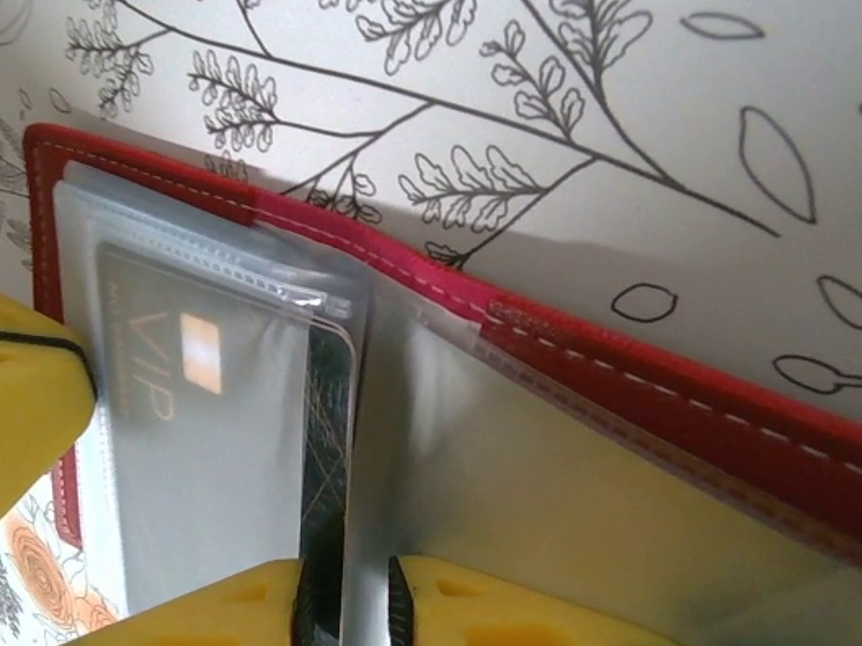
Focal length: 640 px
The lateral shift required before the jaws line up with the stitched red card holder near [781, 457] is 0.039 m right.
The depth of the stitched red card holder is 0.059 m.
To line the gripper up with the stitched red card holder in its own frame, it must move 0.037 m up.
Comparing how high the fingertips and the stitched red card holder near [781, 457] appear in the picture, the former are lower.
